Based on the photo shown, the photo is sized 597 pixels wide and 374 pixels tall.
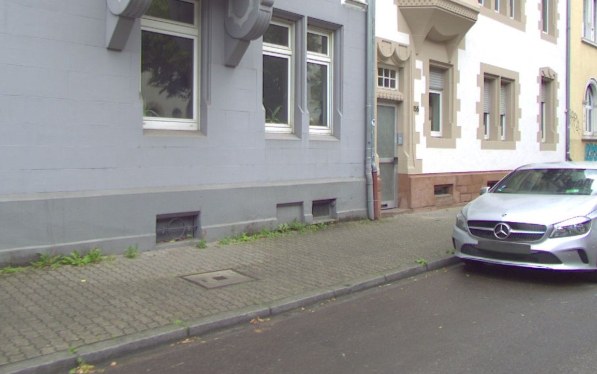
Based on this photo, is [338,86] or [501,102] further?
[501,102]

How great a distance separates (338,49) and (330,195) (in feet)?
8.92

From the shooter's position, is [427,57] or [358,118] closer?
[358,118]

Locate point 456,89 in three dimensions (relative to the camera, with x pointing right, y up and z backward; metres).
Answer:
(3.87, 2.34, -13.24)

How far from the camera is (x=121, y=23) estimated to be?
243 inches

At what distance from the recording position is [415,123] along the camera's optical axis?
11871 mm

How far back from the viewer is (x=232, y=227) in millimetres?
7907

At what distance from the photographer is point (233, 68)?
7922 millimetres

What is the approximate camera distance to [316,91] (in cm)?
1108

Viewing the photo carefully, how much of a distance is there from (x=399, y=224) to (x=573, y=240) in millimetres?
3909

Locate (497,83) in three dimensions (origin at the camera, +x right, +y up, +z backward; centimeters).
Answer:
(553, 283, -1514)

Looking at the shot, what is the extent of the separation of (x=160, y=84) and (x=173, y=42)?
791mm

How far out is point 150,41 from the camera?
9170mm

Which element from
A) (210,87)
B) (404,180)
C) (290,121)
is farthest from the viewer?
(404,180)

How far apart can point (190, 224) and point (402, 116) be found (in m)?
6.18

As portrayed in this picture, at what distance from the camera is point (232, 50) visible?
7644mm

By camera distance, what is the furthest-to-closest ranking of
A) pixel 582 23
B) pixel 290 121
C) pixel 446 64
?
pixel 582 23 → pixel 446 64 → pixel 290 121

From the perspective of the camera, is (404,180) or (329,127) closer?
(329,127)

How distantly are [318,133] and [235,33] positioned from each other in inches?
114

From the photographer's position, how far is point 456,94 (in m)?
13.2

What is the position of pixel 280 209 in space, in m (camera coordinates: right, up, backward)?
(-0.32, -0.37, -8.83)

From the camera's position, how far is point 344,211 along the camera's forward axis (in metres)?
10.0

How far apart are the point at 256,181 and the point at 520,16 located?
38.3 ft
